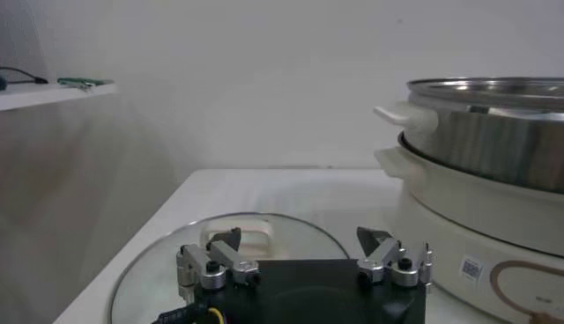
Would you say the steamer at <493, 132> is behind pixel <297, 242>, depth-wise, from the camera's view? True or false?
false

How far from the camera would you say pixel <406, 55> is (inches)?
Somewhere near 23.9 in.

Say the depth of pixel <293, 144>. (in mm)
I'd say 687 mm.

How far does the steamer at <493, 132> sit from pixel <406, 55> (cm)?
Approximately 43.0 cm.

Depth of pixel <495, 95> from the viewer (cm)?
Roughly 23.4 cm from the viewpoint.

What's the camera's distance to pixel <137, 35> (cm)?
I'd say 62.4 cm.

